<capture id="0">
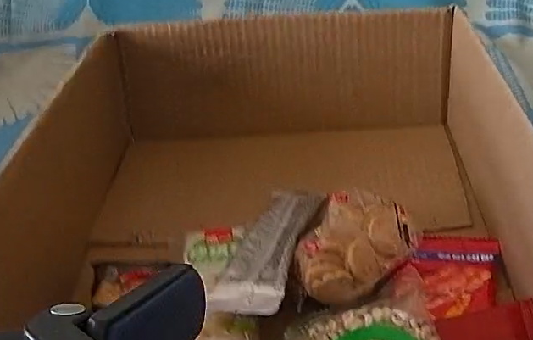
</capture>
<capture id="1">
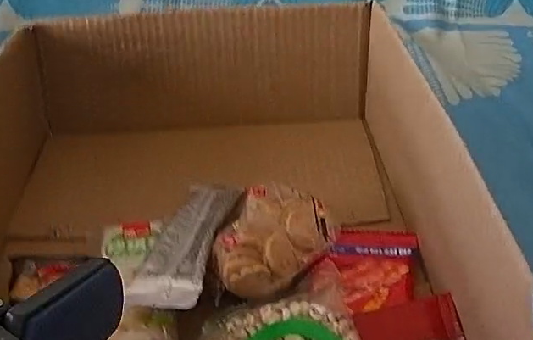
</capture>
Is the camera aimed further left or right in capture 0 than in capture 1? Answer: Left
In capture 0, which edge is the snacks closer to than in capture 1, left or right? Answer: Right
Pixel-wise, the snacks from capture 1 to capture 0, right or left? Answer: Right
